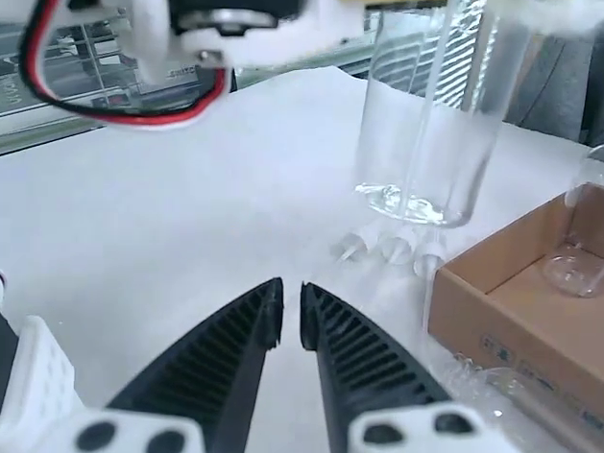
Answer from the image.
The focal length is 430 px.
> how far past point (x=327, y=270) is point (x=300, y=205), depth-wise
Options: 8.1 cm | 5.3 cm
8.1 cm
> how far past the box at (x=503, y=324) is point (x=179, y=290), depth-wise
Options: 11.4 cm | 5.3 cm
11.4 cm
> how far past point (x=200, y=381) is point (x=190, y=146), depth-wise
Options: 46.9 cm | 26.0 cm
46.9 cm
